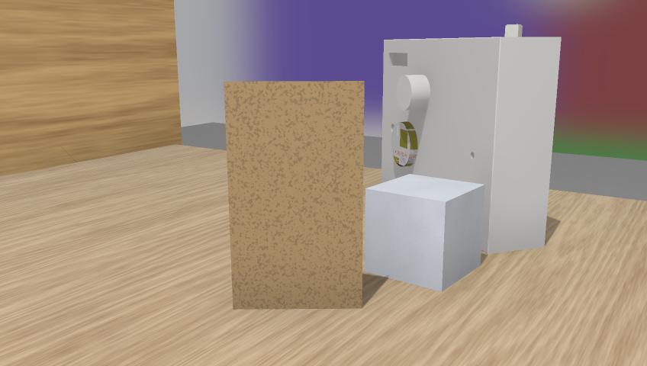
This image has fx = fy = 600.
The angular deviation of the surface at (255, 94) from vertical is 0 deg.
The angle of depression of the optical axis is 13 deg.
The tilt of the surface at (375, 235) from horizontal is 90 deg.
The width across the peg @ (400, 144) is 4 centimeters.
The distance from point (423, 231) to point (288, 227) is 8 centimeters.
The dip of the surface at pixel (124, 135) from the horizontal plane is 90 deg.
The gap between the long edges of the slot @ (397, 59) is 1 centimeter.
